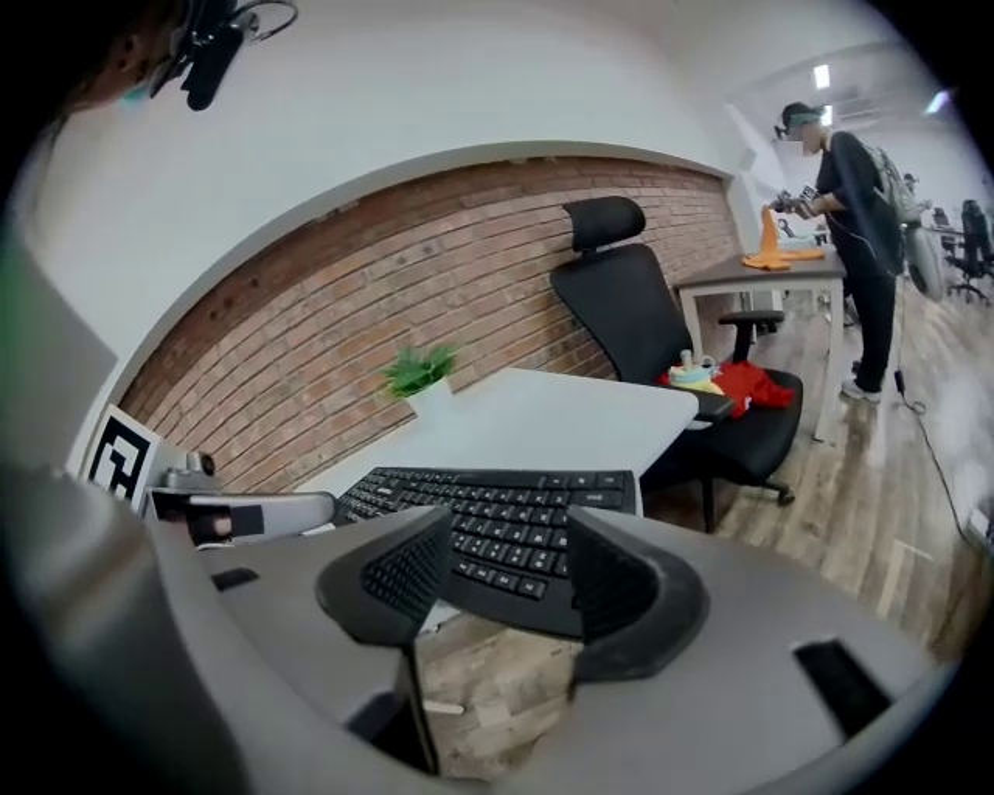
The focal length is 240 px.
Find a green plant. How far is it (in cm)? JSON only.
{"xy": [412, 373], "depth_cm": 44.7}
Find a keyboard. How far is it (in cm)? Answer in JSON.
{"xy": [508, 539], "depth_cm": 17.0}
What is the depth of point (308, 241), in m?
0.510
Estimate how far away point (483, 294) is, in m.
0.717
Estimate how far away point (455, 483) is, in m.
0.275
